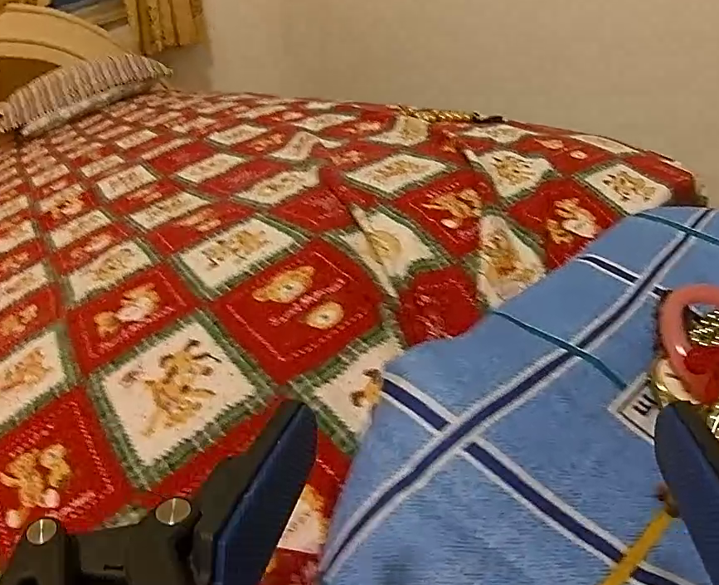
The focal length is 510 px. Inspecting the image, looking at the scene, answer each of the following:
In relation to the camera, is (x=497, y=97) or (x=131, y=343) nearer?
(x=131, y=343)

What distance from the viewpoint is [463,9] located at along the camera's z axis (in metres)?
1.446

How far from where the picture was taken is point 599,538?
0.147 metres

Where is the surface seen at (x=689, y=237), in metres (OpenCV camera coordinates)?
(0.217, -0.036, 0.287)

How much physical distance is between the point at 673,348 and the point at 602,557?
0.106m

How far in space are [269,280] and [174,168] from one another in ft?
1.379

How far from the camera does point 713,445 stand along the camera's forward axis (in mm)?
76

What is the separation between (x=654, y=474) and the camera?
16.7 centimetres

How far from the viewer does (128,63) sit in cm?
147.2

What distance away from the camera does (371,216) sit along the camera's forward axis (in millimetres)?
388

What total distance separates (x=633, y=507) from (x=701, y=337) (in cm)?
10.2

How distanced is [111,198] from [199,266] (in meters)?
0.332

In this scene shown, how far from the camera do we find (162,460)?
227mm

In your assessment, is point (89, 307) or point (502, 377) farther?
point (89, 307)

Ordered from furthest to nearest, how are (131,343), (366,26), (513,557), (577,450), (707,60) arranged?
(366,26)
(707,60)
(131,343)
(577,450)
(513,557)

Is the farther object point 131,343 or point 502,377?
point 131,343

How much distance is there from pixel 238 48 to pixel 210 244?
6.568 ft

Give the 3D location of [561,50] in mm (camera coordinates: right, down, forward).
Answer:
(558, -713, 1287)

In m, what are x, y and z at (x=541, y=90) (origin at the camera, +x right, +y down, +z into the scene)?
(0.538, -0.622, 1.407)

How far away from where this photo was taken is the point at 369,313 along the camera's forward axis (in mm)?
300

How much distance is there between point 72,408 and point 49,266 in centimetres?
26.2

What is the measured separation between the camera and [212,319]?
1.012ft

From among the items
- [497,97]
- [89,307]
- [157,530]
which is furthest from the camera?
[497,97]
